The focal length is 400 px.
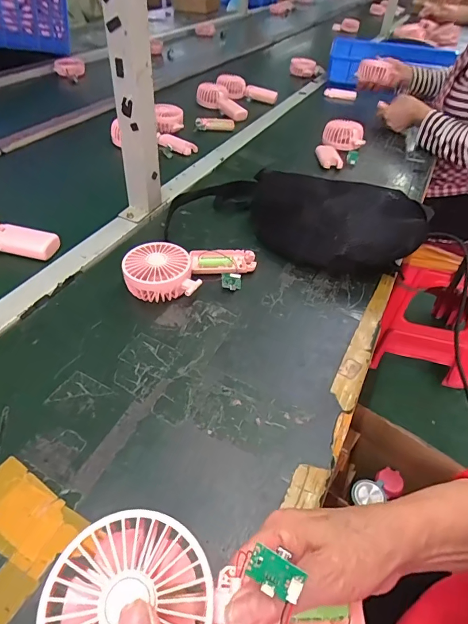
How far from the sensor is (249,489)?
356 millimetres

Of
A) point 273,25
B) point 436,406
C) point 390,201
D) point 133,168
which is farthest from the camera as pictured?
point 273,25

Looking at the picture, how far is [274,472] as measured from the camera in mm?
369

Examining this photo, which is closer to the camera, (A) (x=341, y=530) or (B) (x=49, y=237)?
(A) (x=341, y=530)

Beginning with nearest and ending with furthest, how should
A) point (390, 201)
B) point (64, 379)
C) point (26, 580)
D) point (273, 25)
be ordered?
point (26, 580)
point (64, 379)
point (390, 201)
point (273, 25)

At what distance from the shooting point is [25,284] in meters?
0.500

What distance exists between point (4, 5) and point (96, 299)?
3.255 feet

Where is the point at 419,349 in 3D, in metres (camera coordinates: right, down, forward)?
(0.581, 0.116, 1.254)

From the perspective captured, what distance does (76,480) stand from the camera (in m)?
0.356

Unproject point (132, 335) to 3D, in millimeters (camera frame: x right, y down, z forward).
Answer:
(-123, 28, 485)

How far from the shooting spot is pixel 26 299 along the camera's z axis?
496mm

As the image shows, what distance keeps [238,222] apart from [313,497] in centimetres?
45.1

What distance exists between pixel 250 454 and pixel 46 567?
18.6cm

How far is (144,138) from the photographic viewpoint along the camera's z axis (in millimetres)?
576

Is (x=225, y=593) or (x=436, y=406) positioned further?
(x=436, y=406)

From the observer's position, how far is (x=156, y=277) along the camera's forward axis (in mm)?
505

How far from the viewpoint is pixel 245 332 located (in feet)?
1.614

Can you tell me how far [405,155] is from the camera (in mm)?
933

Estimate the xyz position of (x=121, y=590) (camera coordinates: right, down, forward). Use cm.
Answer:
(-5.8, 14.4, 20.8)

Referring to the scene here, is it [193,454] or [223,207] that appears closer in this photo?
[193,454]

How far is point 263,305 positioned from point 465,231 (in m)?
0.885

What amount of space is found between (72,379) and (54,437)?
0.223ft

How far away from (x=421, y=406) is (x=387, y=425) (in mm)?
484
